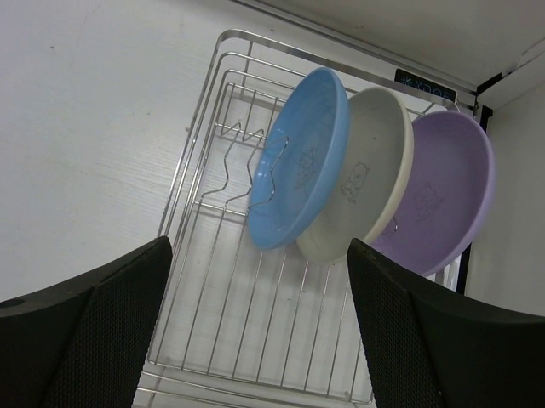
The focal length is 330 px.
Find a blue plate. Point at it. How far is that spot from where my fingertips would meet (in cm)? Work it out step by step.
Where the fingertips would meet: pixel (258, 246), depth ≈ 14.9 cm
Blue plate: pixel (301, 159), depth ≈ 37.6 cm
Ahead = object depth − fingertip depth = 37.6 − 14.9 = 22.7 cm
Right of the fingertips ≈ 3.9 cm
Down from the fingertips ≈ -7.3 cm
Total distance = √(ahead² + right² + down²) = √(22.7² + 3.9² + (-7.3)²) = 24.2 cm
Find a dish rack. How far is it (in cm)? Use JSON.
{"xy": [256, 331], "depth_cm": 42.6}
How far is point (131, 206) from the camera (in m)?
0.424
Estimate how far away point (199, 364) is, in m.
0.409
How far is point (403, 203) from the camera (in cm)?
40.2
